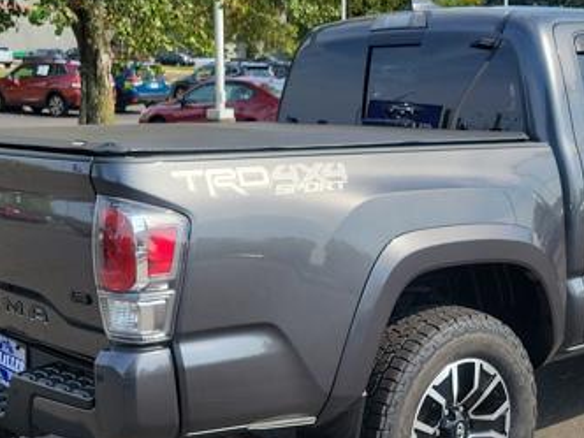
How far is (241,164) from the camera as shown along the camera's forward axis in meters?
2.90

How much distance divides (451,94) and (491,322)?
3.67 ft

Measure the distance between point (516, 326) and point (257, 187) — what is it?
1.50 meters

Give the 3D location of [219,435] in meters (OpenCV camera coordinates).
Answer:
(-0.22, 0.66, 3.01)

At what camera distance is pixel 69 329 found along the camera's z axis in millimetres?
3032

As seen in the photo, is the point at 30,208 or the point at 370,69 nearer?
the point at 30,208

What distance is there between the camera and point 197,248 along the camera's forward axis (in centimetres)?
279

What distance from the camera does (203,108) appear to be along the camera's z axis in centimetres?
2023

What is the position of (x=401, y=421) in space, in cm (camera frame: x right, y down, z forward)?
(37, 67, 324)

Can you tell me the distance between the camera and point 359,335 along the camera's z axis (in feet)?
10.1

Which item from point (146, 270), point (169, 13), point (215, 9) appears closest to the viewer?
point (146, 270)

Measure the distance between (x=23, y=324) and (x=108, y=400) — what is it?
606 millimetres

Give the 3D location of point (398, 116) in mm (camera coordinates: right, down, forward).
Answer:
(477, -457, 4399)

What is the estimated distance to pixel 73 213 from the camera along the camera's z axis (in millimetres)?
2890

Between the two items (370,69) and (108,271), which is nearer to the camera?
(108,271)

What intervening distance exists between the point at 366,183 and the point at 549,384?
266 centimetres

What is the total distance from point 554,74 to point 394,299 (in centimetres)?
127

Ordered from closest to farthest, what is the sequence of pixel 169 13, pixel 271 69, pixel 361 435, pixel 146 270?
pixel 146 270 → pixel 361 435 → pixel 169 13 → pixel 271 69

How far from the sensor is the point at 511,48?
390 centimetres

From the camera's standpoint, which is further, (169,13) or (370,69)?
(169,13)

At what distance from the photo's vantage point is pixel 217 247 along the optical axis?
2823 millimetres

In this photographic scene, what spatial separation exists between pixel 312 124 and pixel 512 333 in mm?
1701

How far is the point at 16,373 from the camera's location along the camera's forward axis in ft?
10.7
